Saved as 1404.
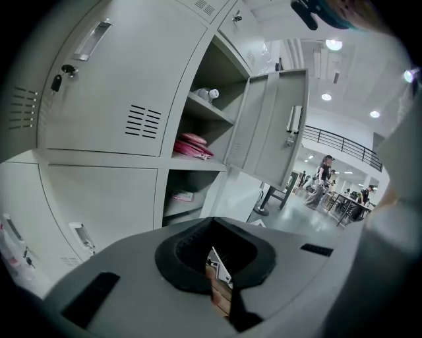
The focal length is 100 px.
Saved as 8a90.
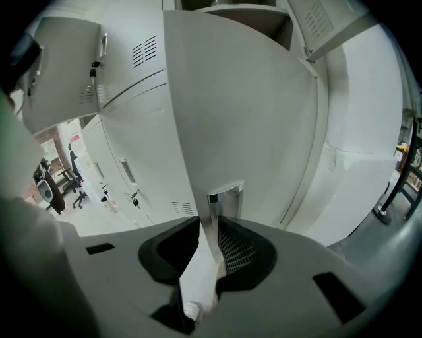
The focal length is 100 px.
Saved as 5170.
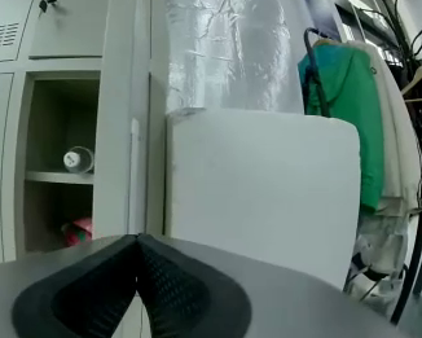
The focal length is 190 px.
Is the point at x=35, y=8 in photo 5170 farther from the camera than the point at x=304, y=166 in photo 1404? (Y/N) N
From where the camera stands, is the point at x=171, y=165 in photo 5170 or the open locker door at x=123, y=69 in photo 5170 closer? the open locker door at x=123, y=69 in photo 5170
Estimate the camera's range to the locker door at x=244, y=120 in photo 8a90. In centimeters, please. approximately 16.5 cm
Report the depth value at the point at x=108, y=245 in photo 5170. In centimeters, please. approximately 9.2 cm
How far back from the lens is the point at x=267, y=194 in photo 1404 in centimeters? approximately 153.5 cm
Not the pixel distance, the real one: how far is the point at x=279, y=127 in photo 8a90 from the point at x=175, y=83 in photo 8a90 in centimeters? approximately 21.2 cm
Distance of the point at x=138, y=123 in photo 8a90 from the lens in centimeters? approximately 20.1 cm
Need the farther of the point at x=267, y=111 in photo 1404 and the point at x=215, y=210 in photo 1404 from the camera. the point at x=215, y=210 in photo 1404
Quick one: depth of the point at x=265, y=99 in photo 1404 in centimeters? approximately 29.7 cm
